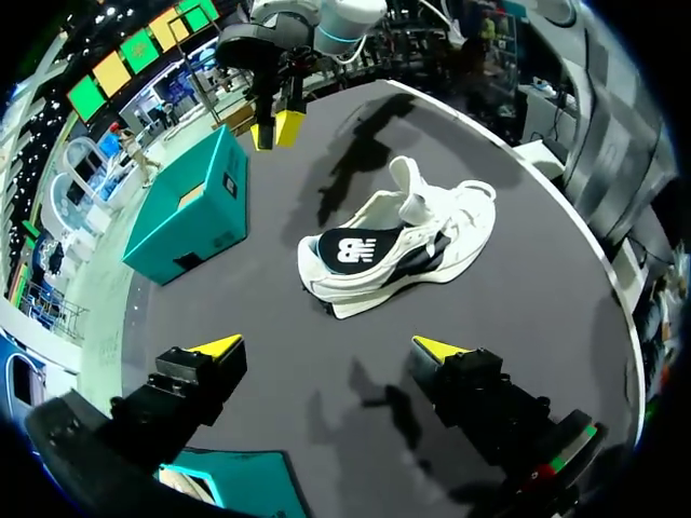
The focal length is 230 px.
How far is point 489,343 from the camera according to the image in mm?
230

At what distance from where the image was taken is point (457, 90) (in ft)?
5.999

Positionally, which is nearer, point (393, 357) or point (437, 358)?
point (437, 358)

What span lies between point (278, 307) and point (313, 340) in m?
0.083

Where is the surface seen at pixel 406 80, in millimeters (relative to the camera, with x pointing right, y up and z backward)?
(903, 2294, -2201)

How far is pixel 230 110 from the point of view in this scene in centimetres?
219.0

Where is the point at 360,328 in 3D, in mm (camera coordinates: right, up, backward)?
(31, -96, -295)

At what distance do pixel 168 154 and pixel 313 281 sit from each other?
5.340 metres

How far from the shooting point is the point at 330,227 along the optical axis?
395 millimetres

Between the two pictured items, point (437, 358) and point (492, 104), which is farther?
point (492, 104)

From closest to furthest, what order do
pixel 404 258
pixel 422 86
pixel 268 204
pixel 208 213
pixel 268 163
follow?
1. pixel 404 258
2. pixel 208 213
3. pixel 268 204
4. pixel 268 163
5. pixel 422 86

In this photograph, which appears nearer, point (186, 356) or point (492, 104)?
point (186, 356)

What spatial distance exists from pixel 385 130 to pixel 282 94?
391 millimetres

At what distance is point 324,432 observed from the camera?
0.232 m

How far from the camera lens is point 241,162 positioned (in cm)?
56.9

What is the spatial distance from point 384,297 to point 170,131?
23.284 feet

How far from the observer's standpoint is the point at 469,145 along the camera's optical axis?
16.25 inches

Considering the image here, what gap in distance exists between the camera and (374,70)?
1.931 meters

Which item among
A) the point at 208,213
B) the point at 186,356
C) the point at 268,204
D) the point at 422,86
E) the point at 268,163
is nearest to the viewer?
the point at 186,356

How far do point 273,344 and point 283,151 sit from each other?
1.683 feet

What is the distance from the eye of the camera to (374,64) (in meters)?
1.844

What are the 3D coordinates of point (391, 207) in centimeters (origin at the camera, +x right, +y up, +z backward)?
(6.4, 5.8, -26.0)

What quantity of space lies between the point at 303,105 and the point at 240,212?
0.311 metres
